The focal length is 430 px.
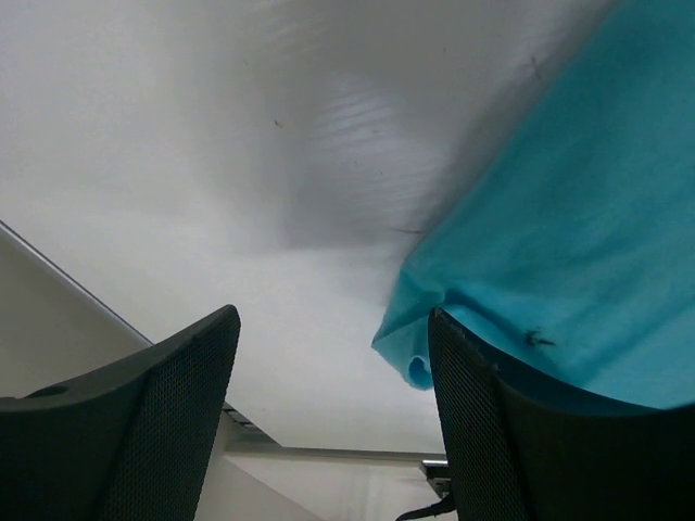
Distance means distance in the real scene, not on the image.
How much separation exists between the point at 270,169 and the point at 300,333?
0.106 meters

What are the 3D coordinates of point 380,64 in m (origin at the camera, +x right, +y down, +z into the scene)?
(0.009, -0.053, 0.112)

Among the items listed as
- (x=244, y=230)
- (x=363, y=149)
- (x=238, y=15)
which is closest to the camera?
(x=238, y=15)

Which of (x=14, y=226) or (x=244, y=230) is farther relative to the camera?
(x=14, y=226)

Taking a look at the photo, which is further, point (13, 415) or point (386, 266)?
point (386, 266)

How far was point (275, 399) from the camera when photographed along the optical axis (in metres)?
0.301

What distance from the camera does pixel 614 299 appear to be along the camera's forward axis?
15.2 centimetres

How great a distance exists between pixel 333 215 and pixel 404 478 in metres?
0.306

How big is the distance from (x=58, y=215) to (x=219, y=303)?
0.261 ft

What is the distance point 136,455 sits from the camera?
7.7 centimetres

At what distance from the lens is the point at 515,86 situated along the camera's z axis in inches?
4.34

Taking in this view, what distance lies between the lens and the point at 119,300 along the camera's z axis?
227mm

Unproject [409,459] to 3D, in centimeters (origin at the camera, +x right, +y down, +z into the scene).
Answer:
(5.1, 16.0, 34.7)

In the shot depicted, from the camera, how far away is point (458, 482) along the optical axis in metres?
0.103

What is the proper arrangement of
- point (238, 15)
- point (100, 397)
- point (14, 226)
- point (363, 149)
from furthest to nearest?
point (14, 226), point (363, 149), point (238, 15), point (100, 397)

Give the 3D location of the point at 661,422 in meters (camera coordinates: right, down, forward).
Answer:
(0.031, 0.015, 0.041)

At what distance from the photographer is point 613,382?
0.637 feet

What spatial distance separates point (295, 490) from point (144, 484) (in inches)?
17.59

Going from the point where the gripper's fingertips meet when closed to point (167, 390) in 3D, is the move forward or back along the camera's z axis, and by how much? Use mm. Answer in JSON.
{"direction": "back", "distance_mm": 59}

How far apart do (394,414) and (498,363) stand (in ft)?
0.684

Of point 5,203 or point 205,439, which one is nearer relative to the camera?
point 205,439

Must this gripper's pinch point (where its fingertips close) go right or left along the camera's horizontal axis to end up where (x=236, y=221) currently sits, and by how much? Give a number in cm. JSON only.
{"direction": "left", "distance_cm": 3.7}

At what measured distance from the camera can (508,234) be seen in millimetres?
138

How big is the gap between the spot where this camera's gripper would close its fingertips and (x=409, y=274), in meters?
0.035

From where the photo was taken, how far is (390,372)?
242 millimetres

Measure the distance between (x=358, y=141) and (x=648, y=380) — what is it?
17.7 centimetres

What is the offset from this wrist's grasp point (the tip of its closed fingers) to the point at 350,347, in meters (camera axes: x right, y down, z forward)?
(0.008, 0.028, 0.078)
